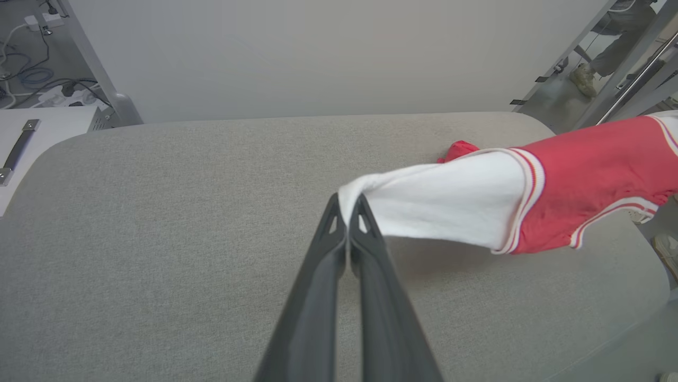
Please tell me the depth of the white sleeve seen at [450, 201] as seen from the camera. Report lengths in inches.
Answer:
5.4
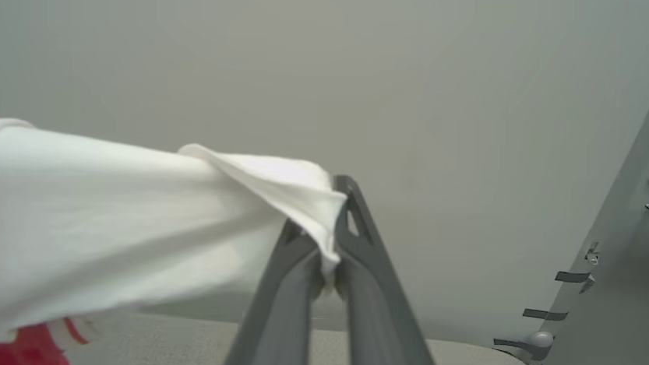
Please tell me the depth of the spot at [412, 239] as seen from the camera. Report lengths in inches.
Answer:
23.1
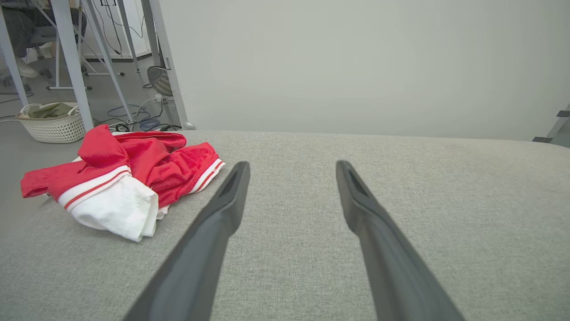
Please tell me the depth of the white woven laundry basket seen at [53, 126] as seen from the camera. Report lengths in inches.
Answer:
39.3
